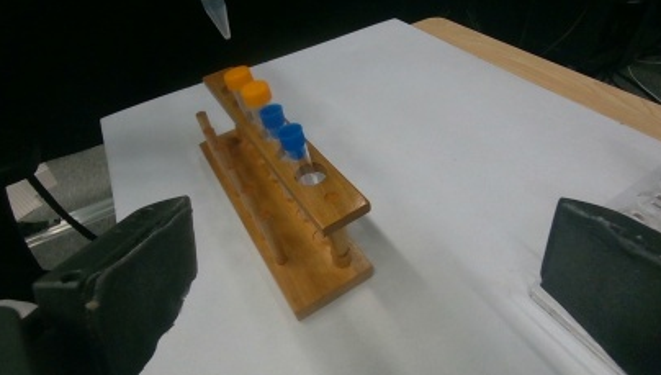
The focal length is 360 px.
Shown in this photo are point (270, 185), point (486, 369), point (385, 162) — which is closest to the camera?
point (486, 369)

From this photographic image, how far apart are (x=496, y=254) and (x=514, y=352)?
0.249 feet

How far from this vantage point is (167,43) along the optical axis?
1.040 meters

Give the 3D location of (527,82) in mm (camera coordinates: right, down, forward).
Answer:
(249, -132, 447)

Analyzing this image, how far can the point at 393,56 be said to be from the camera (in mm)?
531

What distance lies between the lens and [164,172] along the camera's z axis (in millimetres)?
398

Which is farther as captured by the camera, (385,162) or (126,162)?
(126,162)

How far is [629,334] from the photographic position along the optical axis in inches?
2.56

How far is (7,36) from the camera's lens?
87.7 centimetres

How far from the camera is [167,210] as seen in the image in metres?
0.077

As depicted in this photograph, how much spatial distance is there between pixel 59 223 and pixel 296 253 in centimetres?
132.0

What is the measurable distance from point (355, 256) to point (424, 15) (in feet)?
4.738

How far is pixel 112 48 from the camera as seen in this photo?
38.88 inches

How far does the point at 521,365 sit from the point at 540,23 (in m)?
1.494

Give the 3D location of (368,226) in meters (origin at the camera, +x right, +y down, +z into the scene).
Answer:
(0.034, 0.035, 0.314)

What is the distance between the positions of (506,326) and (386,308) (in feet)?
0.268

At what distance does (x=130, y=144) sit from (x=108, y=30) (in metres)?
0.728

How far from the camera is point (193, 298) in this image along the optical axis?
0.925ft

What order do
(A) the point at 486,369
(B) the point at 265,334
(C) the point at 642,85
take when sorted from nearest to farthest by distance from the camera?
(A) the point at 486,369 → (B) the point at 265,334 → (C) the point at 642,85

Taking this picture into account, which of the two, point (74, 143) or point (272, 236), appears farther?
point (74, 143)

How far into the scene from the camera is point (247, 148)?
0.384 m

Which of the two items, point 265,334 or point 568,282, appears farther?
point 265,334

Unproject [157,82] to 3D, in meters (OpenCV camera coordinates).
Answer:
(-0.532, -0.323, 1.093)
